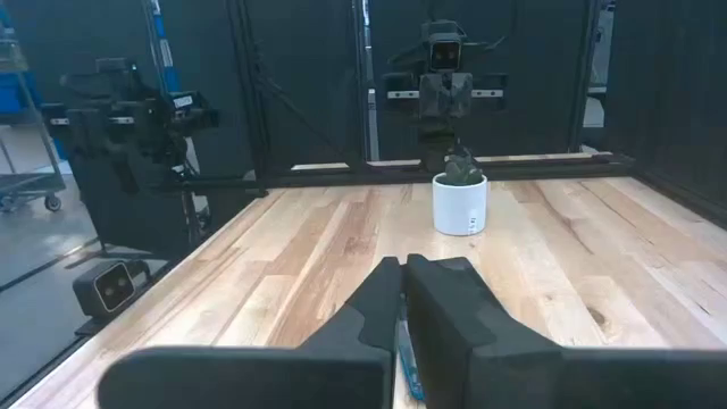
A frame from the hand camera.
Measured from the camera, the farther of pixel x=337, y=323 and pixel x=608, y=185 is pixel x=608, y=185.
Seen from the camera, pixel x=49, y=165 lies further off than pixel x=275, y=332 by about 269.7cm.
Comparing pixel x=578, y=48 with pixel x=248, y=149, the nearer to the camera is pixel x=248, y=149.
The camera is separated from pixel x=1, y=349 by 139.9cm.
